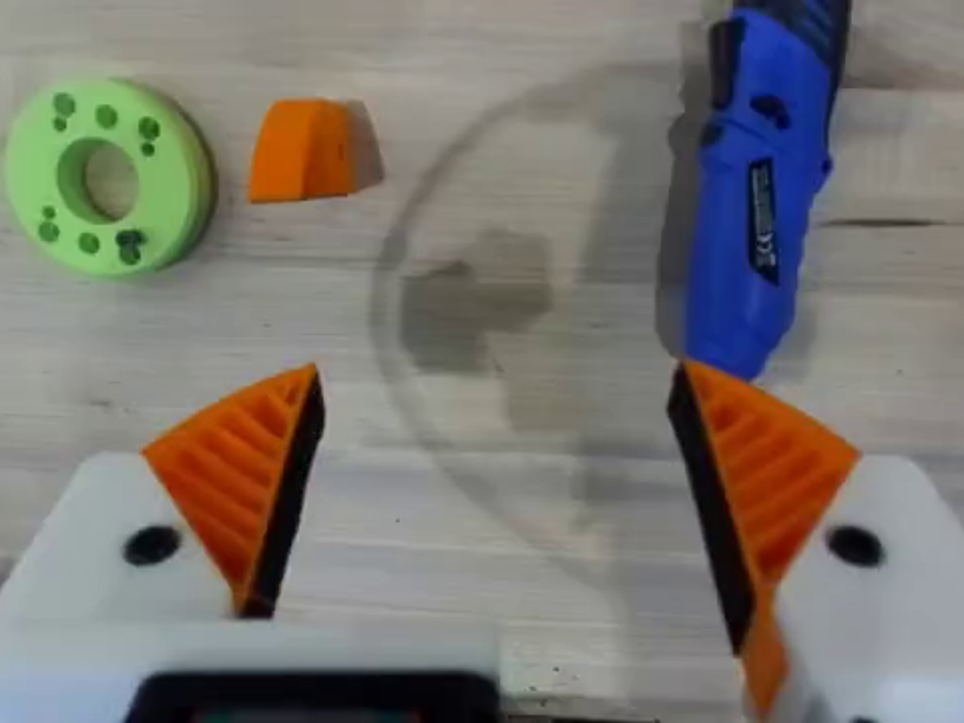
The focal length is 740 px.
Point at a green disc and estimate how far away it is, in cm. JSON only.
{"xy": [85, 113], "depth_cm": 32.2}
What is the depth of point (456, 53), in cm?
32.9
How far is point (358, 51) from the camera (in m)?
0.331
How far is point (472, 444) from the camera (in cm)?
37.2
